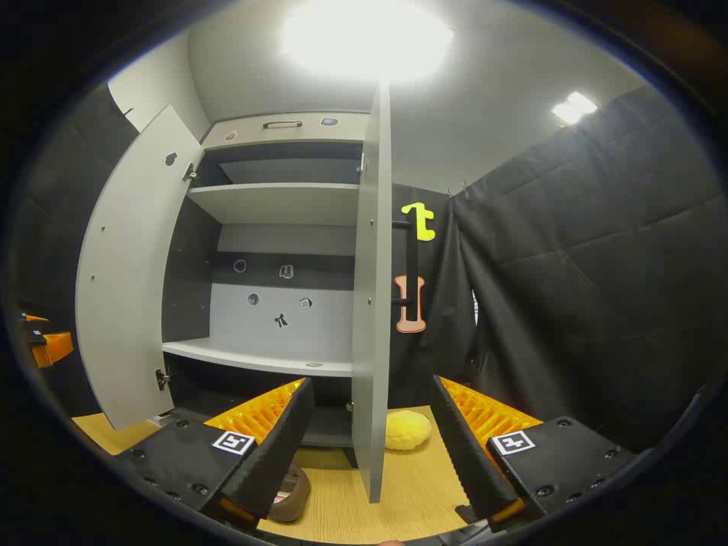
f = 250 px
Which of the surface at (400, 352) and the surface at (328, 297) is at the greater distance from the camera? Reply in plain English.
The surface at (400, 352), I'd say.
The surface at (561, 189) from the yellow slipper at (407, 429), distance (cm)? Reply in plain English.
Looks like 114.7 centimetres.
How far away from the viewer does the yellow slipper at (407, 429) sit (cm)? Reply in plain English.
I'd say 57.4 centimetres.
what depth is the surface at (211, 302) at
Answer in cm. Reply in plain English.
Depth: 72.0 centimetres.
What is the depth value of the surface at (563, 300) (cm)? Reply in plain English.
Around 68.5 centimetres.
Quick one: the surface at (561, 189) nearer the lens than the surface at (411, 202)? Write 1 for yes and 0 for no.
1
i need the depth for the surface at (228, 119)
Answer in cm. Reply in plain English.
The depth is 54.4 centimetres.
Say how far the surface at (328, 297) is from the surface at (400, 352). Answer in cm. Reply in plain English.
That's roughly 66.3 centimetres.
